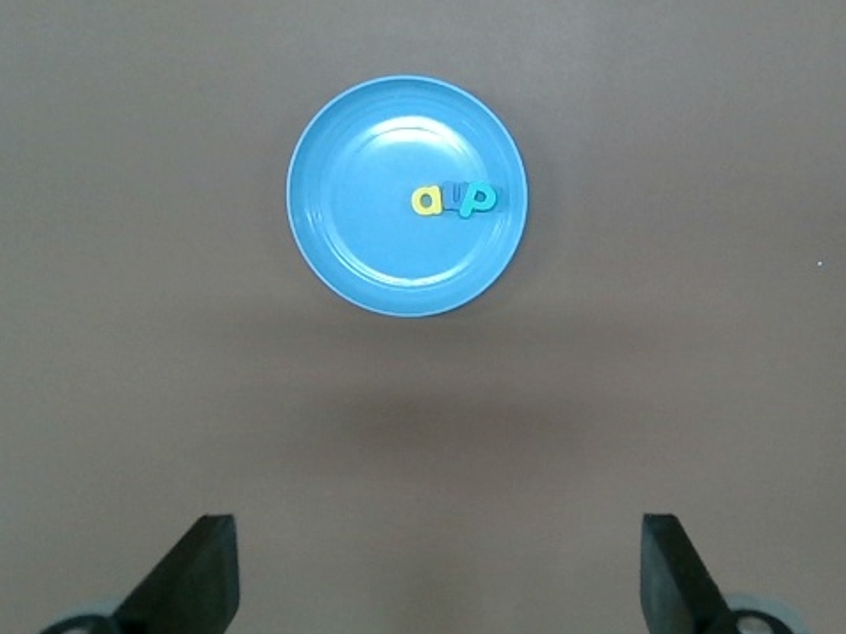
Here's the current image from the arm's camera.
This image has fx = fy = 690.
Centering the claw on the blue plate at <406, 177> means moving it 57 mm to the left and 102 mm up.
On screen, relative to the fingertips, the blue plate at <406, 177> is higher.
